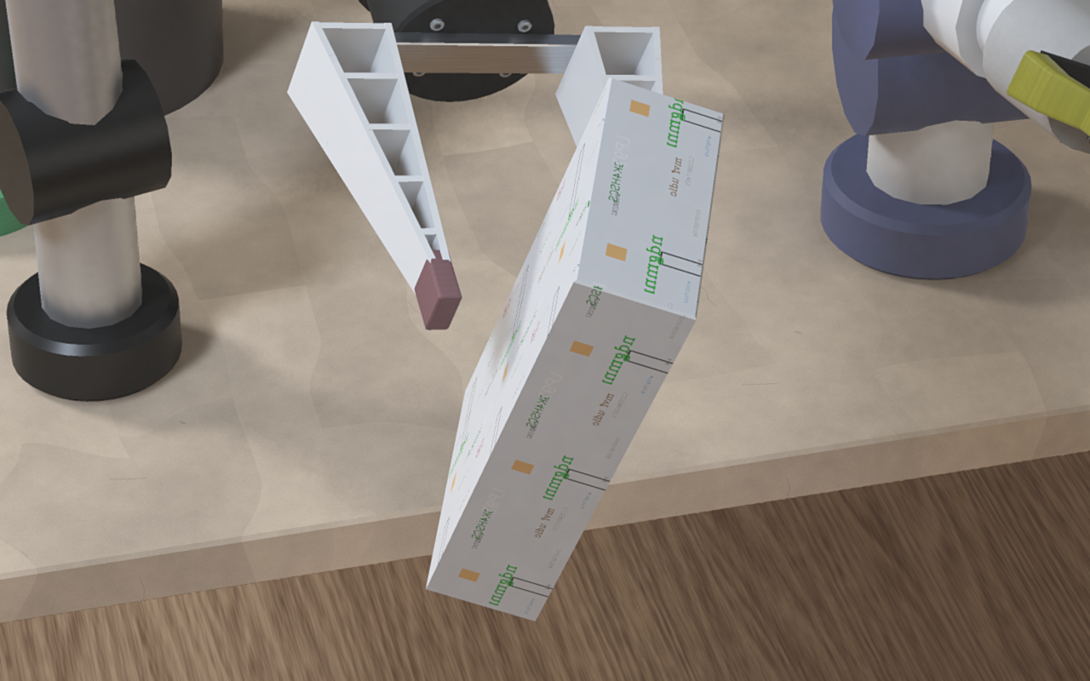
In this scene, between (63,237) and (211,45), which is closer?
(63,237)

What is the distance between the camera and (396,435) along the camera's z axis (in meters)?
1.556

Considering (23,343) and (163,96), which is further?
(163,96)

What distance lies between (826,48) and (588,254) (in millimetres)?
912

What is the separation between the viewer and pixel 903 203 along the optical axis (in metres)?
1.666

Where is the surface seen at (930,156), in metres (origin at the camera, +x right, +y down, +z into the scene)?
(0.202, -0.097, 1.649)

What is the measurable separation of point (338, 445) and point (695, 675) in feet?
2.766

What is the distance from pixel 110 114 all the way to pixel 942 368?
44.0 cm

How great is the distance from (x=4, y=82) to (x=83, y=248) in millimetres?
262

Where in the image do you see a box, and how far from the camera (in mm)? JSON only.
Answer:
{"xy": [578, 348], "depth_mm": 995}

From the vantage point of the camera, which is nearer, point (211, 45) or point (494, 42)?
point (494, 42)

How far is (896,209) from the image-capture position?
5.451 ft

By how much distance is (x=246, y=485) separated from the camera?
1.523 metres

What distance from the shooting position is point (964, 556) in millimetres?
2456

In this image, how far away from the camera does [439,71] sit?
1.145 meters

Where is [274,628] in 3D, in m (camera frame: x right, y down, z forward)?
(-0.204, 0.218, 2.381)

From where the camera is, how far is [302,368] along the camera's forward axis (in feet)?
5.255

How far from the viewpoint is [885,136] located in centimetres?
165.8
